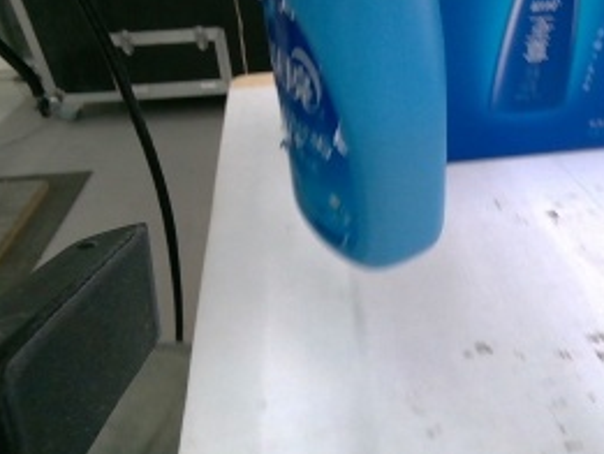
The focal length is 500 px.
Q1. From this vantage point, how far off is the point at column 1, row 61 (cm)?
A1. 276.3 centimetres

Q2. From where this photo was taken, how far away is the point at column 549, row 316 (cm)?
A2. 28.7 centimetres

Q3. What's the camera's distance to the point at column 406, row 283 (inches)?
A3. 12.7 inches

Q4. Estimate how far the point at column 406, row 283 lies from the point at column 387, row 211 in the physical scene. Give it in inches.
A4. 6.7 inches

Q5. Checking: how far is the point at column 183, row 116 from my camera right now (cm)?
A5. 210.2 centimetres

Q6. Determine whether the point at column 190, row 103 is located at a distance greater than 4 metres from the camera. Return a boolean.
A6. false

